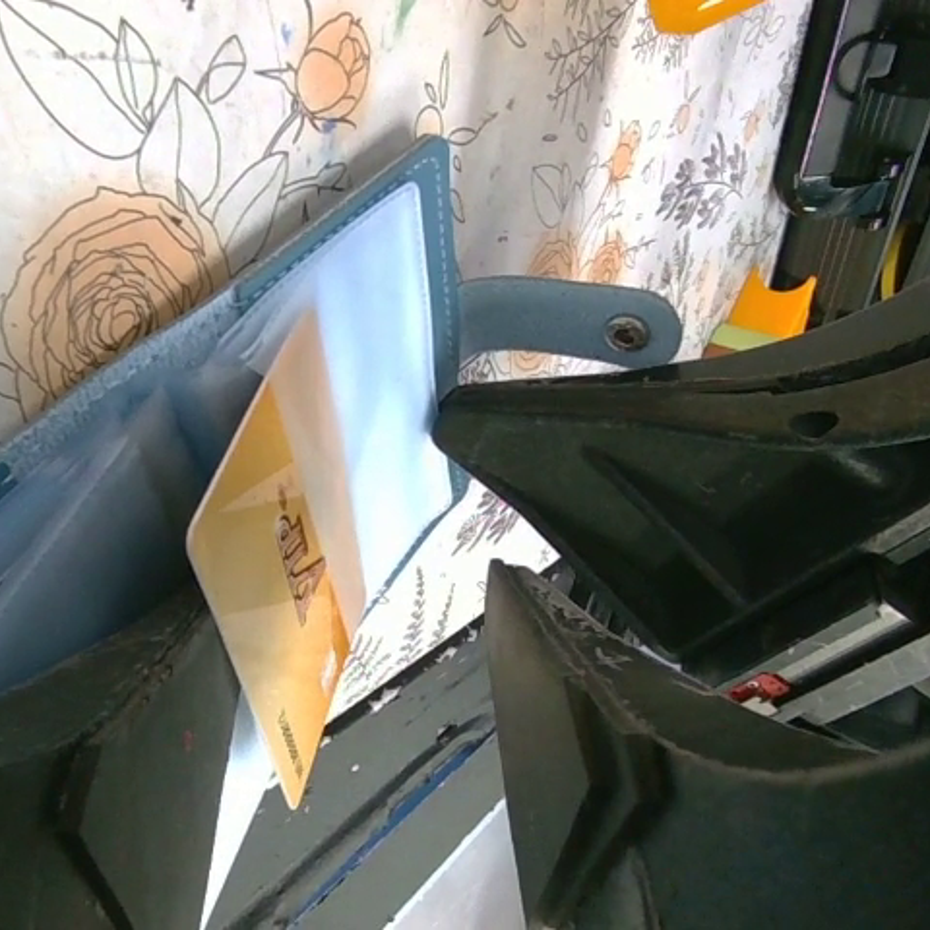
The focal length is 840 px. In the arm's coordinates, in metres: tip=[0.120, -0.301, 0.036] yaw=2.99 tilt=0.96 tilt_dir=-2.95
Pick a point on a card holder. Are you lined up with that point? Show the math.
Card holder: pixel (30, 553)
Spot straight below the gripper: (313, 551)
Error right in the image: about -0.049 m
Error up in the image: about 0.030 m
Image right, in the arm's axes = (cos(yaw), sin(yaw)) = (cos(2.99), sin(2.99)) = (-0.989, 0.151)
Image up, in the arm's axes = (-sin(yaw), cos(yaw)) = (-0.151, -0.989)
Move = error right * image right + error up * image up = -0.049 * (-0.989, 0.151) + 0.030 * (-0.151, -0.989) = (0.044, -0.037) m
New position = tip + move = (0.120, -0.301) + (0.044, -0.037) = (0.164, -0.338) m
Distance to move = sqrt(0.044^2 + (-0.037)^2) = 0.057 m
Lined up (within 0.02 m)? 0.057 >= 0.02, so no
